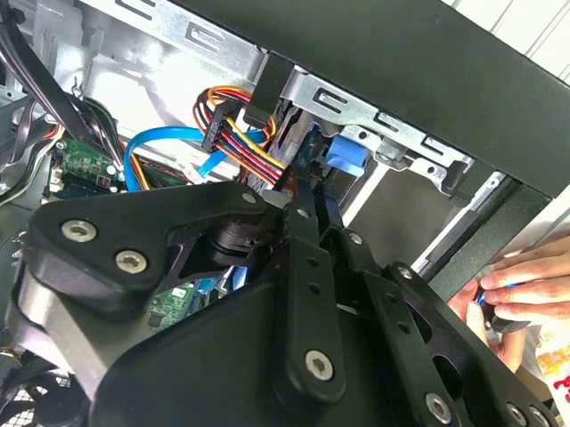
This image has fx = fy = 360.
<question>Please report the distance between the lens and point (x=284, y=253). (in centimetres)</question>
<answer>The distance from the camera to point (x=284, y=253) is 9.2 cm.</answer>
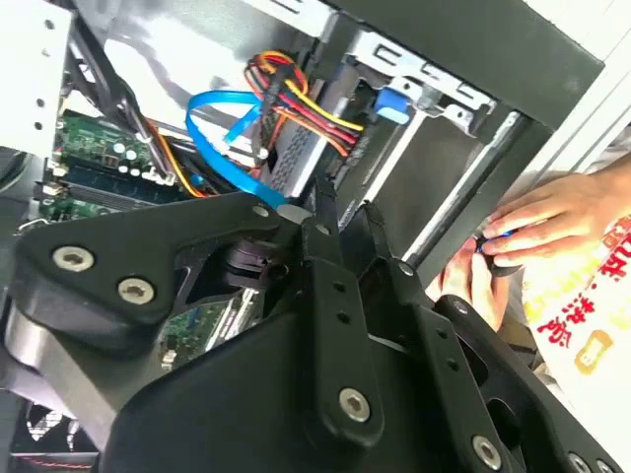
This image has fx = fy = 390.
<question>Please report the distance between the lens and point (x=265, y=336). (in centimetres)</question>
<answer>The distance from the camera to point (x=265, y=336) is 7.7 cm.</answer>
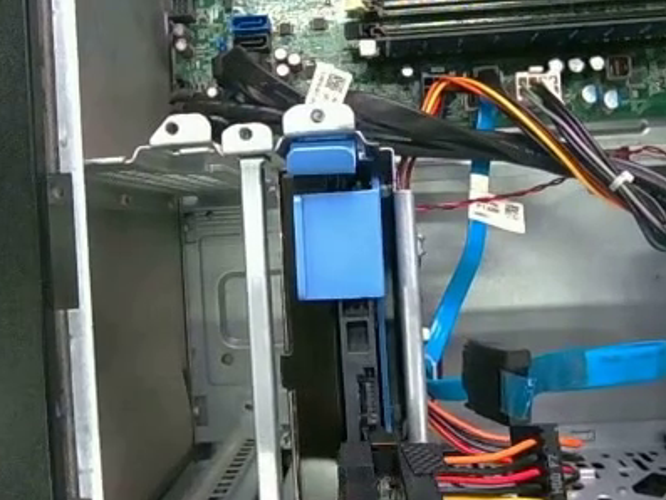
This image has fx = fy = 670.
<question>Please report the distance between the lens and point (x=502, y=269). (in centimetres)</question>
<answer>The distance from the camera to point (x=502, y=269) is 31.6 cm.</answer>
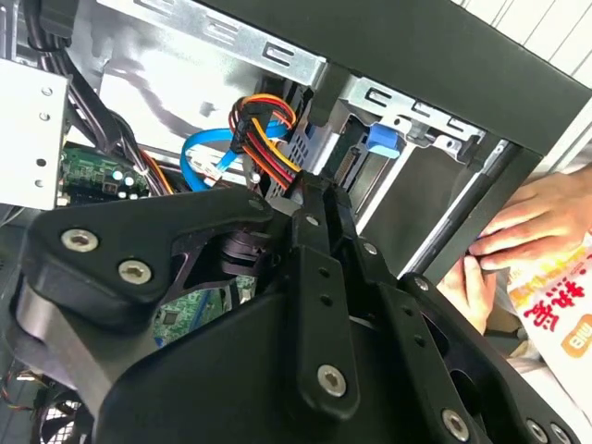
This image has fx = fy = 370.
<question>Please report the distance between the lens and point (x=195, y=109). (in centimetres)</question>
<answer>The distance from the camera to point (x=195, y=109) is 30.7 cm.</answer>
